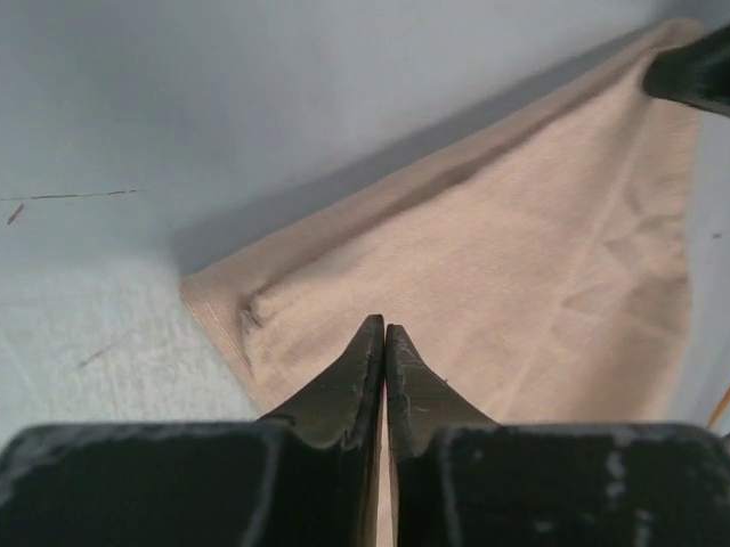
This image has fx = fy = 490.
Operator: So how far away from us is the spot at <698, 311> in this picture? Roughly is fine. Tell me briefly.
Robot: In this image, the depth of the spot at <698, 311> is roughly 344 mm.
Operator: Camera distance of the spot at <212, 292>? Roughly is fine. Tell me briefly.
Robot: The z-distance from the camera to the spot at <212, 292> is 154 mm.
Operator: Depth estimate for the spot at <178, 336>, please. Roughly is fine. Tell me briefly.
Robot: Seen from the camera, the spot at <178, 336> lies at a depth of 162 mm.
Operator: From this vantage point, how far off is the spot at <410, 299>? Roughly is fine. Tell me briefly.
Robot: Along the camera's viewing axis, the spot at <410, 299> is 190 mm out.
